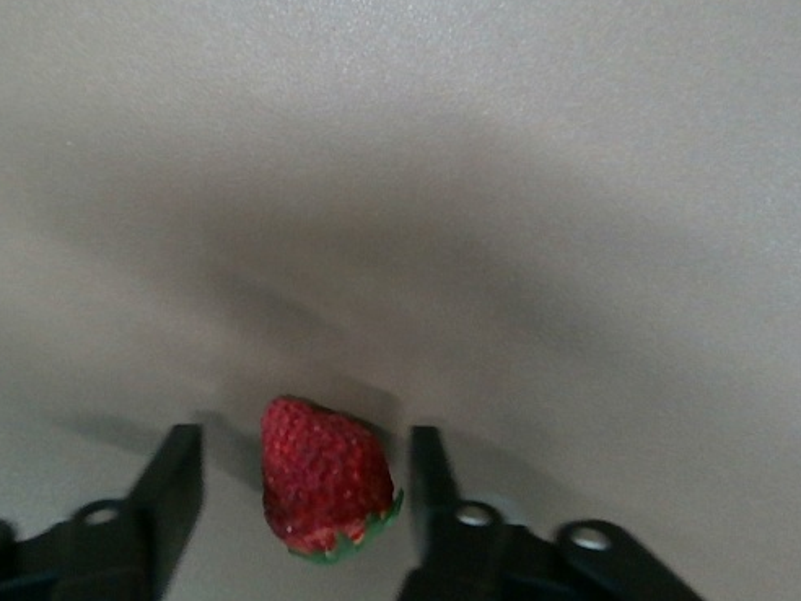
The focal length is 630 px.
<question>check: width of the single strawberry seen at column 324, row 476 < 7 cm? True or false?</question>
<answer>true</answer>
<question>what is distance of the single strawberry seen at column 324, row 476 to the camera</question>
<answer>14.3 cm</answer>
